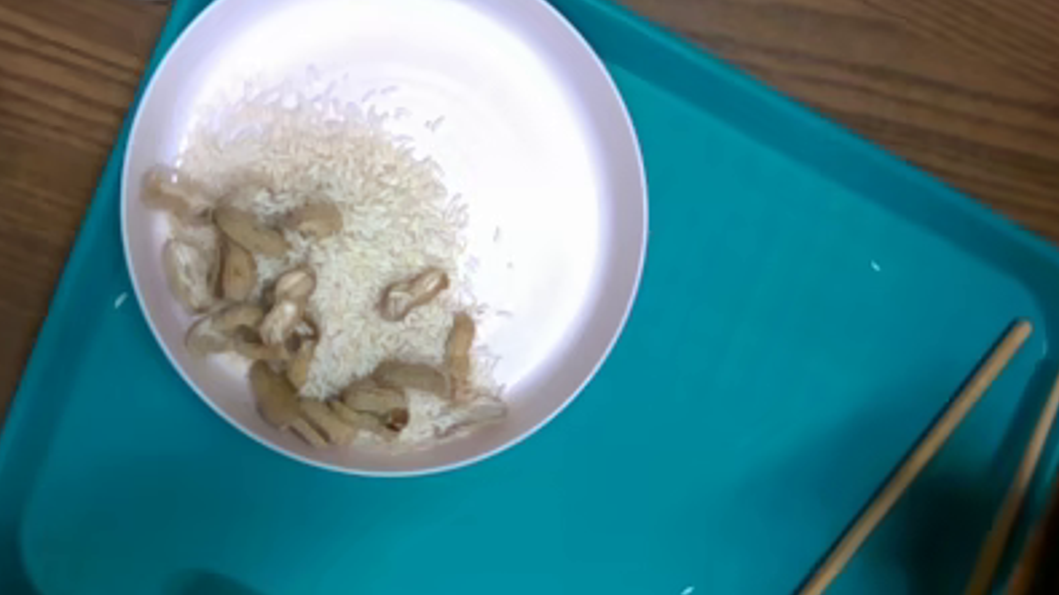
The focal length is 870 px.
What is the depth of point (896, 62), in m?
0.37
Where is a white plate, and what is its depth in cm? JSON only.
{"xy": [384, 17], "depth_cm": 31.0}
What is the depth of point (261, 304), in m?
0.30
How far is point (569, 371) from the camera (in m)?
0.34
